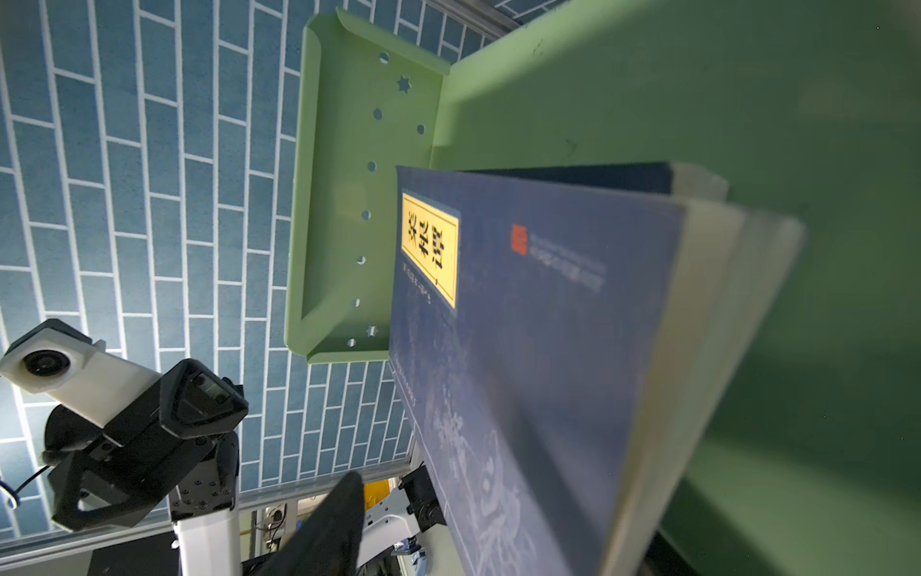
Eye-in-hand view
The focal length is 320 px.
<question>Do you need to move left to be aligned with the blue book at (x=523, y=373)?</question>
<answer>No</answer>
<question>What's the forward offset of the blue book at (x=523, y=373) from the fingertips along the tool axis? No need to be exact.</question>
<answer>0.01 meters</answer>
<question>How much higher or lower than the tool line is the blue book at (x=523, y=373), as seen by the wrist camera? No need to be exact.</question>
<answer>Up 0.03 meters</answer>
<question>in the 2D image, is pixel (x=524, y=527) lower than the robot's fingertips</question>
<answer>Yes</answer>
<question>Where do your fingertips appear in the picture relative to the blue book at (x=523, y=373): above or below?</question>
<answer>Below</answer>
